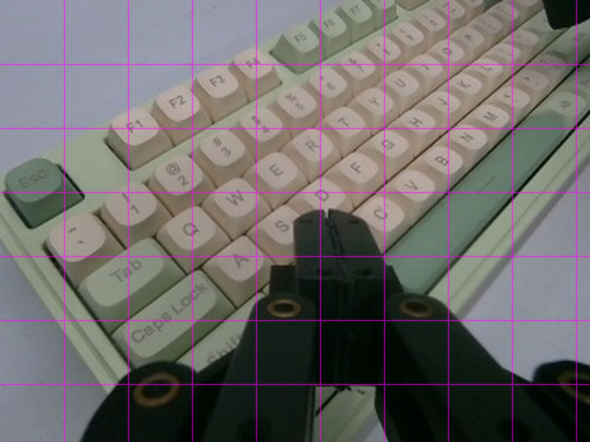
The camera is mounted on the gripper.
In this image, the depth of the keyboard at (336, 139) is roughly 16 cm.
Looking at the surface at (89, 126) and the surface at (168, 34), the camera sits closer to the surface at (89, 126).
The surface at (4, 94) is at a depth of 20 cm.
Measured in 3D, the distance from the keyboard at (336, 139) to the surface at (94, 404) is 13 cm.
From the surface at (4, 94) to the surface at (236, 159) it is 15 cm.
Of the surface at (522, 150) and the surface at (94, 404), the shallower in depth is the surface at (94, 404).
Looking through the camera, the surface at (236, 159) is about 14 cm away.
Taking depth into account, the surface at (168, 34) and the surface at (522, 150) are 20 cm apart.
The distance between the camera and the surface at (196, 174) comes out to 14 cm.
